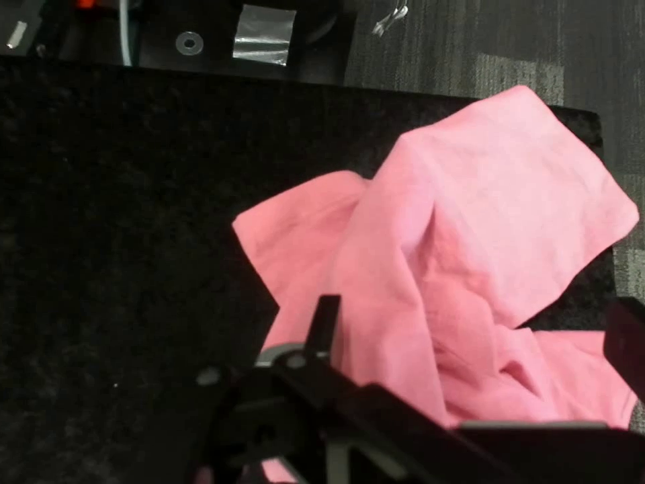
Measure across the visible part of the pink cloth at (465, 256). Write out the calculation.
True span ≈ 18.0 cm
Edges: (246, 255), (596, 257)
Span in the image = √((596 − 246)² + (257 − 255)²) = 350 px
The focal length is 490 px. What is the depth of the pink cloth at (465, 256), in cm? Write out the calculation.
Distance from the camera = focal length × true span / span in the image = 490 × 18.0 / 350 = 25.2 cm
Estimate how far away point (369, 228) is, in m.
0.211
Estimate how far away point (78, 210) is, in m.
0.239
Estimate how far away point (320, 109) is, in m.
0.266
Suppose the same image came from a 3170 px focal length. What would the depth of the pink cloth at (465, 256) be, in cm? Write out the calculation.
Distance from the camera = focal length × true span / span in the image = 3170 × 18.0 / 350 = 163.0 cm
